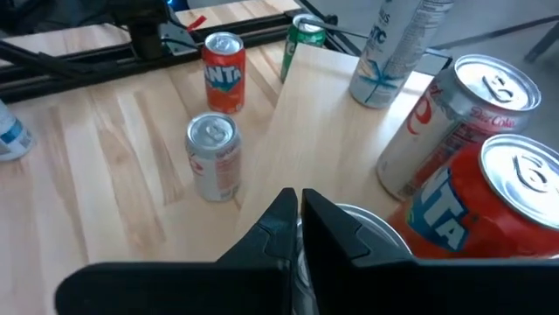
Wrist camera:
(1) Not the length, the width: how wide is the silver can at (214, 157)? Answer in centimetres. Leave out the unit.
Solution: 5.8
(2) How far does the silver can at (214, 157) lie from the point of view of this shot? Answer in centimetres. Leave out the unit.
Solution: 30.9
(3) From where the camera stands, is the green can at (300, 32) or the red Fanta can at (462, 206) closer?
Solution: red Fanta can
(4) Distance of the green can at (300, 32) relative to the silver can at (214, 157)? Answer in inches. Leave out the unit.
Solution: 10.7
